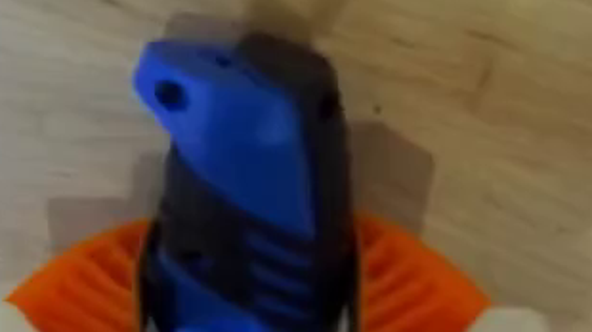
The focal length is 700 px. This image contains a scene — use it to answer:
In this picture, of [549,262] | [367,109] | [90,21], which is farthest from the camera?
[549,262]

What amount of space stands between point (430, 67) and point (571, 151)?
4.9cm

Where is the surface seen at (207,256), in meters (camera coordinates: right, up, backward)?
(-0.022, -0.023, -0.171)

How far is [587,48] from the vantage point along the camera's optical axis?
18.4 centimetres

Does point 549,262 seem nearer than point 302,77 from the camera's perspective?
No

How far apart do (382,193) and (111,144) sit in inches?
2.98

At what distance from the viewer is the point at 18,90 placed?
0.561ft

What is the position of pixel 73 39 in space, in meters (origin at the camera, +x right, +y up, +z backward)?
(-0.054, 0.031, -0.166)

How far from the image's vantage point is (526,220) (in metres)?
0.208

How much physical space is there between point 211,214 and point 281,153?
0.023 metres

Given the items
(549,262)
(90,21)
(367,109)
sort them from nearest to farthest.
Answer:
(90,21), (367,109), (549,262)

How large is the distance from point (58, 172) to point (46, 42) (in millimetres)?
36

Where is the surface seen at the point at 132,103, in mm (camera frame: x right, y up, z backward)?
(-42, 16, -176)

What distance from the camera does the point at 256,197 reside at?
169 millimetres

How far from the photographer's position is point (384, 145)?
19.1 centimetres

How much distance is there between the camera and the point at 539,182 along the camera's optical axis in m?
0.202

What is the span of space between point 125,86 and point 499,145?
0.101 metres

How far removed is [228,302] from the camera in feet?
0.569

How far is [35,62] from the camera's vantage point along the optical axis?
0.551 ft

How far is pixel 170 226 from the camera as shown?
170 millimetres

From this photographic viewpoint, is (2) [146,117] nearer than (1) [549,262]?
Yes

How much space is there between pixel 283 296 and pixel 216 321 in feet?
0.060

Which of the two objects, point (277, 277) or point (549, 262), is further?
point (549, 262)
